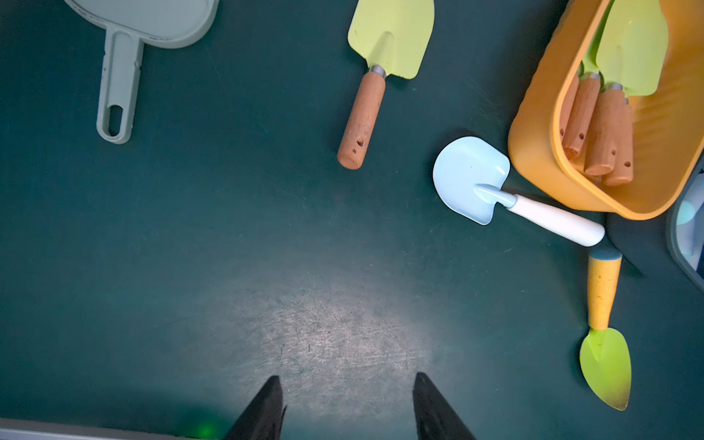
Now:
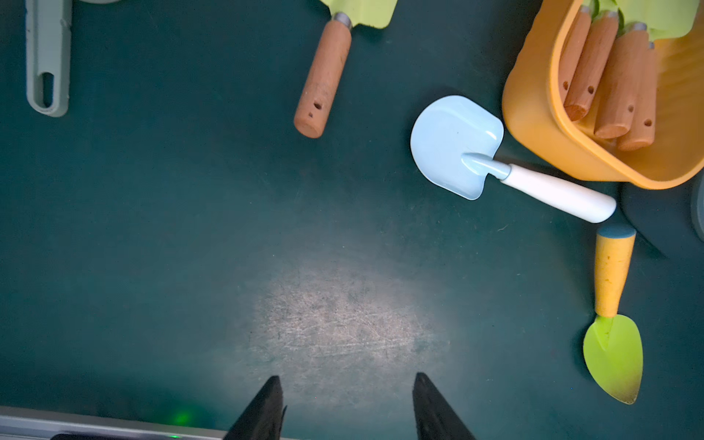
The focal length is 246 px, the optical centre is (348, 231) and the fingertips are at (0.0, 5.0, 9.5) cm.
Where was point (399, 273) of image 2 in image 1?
[419, 290]
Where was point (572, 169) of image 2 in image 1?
[567, 200]
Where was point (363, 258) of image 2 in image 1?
[388, 276]
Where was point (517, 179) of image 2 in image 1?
[521, 207]
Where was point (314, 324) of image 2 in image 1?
[342, 337]
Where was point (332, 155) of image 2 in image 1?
[363, 184]
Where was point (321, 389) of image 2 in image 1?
[346, 400]
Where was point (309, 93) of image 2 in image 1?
[352, 132]
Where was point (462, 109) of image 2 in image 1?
[476, 148]
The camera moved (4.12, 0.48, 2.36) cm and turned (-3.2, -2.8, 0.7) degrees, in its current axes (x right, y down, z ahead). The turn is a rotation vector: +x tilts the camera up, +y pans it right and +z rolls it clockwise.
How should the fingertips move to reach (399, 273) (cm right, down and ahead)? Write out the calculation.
In image 1: (419, 290)
Lens distortion: small
With the camera's turn undone = (419, 290) rotated by (3.2, 2.8, -0.7) degrees = (432, 275)
Disparity in x = 432 - 399 = 33 px
Pixels from centre = 432 - 348 = 84 px
Depth = (focal length · move right - pixels from centre · move ahead) / disparity = (246 · 4.12 - 84 · 2.36) / 33 = (1013.52 - 198.24) / 33 = 815.28 / 33 = 24.7 cm
Right of the camera ≈ 5.2 cm
Down from the camera ≈ 3.9 cm
From the fingertips = (right, down, depth) - fingertips = (5.2, 3.9, 24.7) - (0.0, 5.0, 9.5) = (5.2, -1.1, 15.2) cm
Between the fingers? no
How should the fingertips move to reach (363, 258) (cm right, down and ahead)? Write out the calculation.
In image 1: (388, 276)
Lens distortion: small
With the camera's turn undone = (388, 276) rotated by (3.2, 2.8, -0.7) degrees = (401, 262)
Disparity in x = 401 - 363 = 38 px
Pixels from centre = 401 - 348 = 53 px
Depth = (focal length · move right - pixels from centre · move ahead) / disparity = (246 · 4.12 - 53 · 2.36) / 38 = (1013.52 - 125.08) / 38 = 888.44 / 38 = 23.4 cm
Right of the camera ≈ 1.5 cm
Down from the camera ≈ 2.4 cm
From the fingertips = (right, down, depth) - fingertips = (1.5, 2.4, 23.4) - (0.0, 5.0, 9.5) = (1.5, -2.6, 13.9) cm
Between the fingers? no
